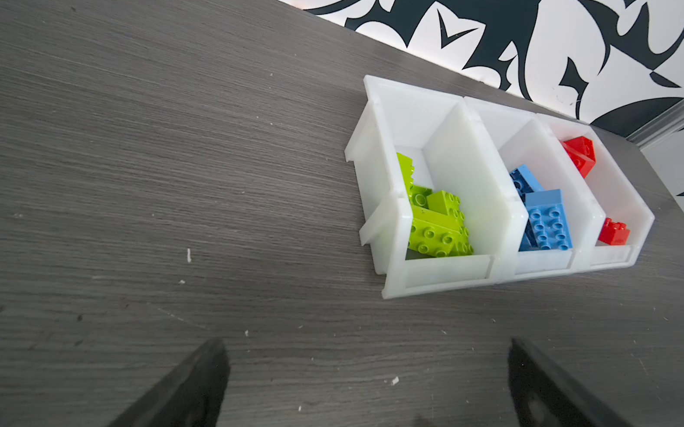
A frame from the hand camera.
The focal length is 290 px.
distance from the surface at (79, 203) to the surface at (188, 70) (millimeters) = 159
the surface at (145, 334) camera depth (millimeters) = 199
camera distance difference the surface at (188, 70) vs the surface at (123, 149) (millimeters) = 58
